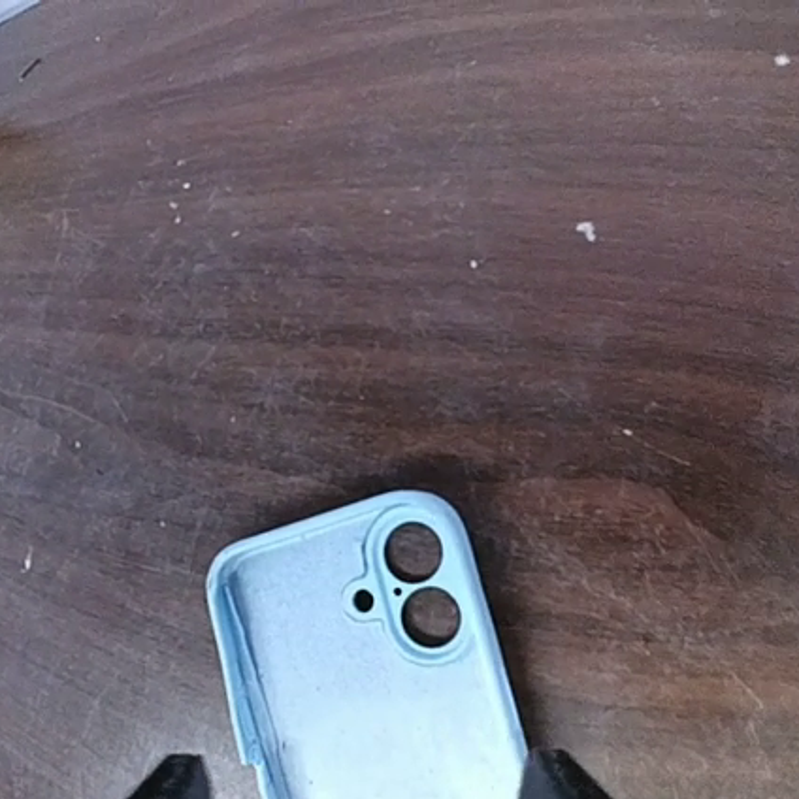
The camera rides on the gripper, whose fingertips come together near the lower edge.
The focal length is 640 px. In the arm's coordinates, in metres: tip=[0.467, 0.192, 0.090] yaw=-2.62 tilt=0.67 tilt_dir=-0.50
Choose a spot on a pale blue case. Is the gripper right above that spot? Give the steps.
Pale blue case: at (383, 743)
Going straight down, the gripper lands at: (461, 699)
Offset right in the image ≈ -0.020 m
Offset up in the image ≈ -0.014 m
Image right, in the arm's axes = (cos(yaw), sin(yaw)) = (cos(-2.62), sin(-2.62)) = (-0.867, -0.498)
Image up, in the arm's axes = (-sin(yaw), cos(yaw)) = (0.498, -0.867)
Move = offset right × image right + offset up × image up = -0.020 × (-0.867, -0.498) + (-0.014) × (0.498, -0.867) = (0.010, 0.022) m
New position = tip + move = (0.467, 0.192) + (0.010, 0.022) = (0.477, 0.214) m
Distance to move = √(0.010² + 0.022²) = 0.024 m
Lined up (within 0.02 m)? 0.024 ≥ 0.02, so no
